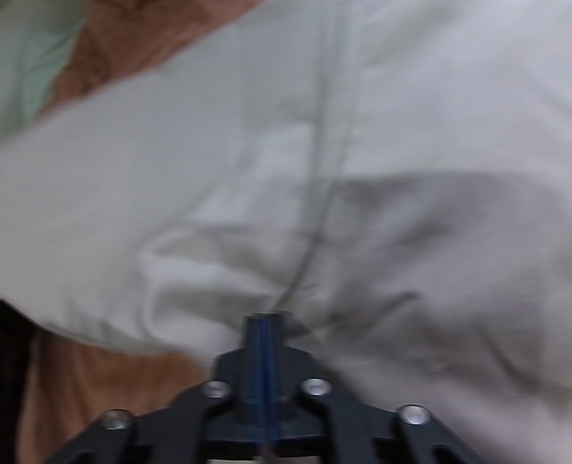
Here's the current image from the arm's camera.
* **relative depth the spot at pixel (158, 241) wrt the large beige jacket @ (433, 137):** 4.1 centimeters
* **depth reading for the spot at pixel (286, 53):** 17.3 centimeters
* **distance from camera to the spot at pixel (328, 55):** 15.5 centimeters
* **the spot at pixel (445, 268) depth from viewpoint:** 9.9 centimeters
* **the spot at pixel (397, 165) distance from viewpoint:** 11.9 centimeters
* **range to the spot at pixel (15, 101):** 53.3 centimeters
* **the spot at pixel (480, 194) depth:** 10.0 centimeters
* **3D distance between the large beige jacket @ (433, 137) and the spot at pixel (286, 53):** 10.7 centimeters
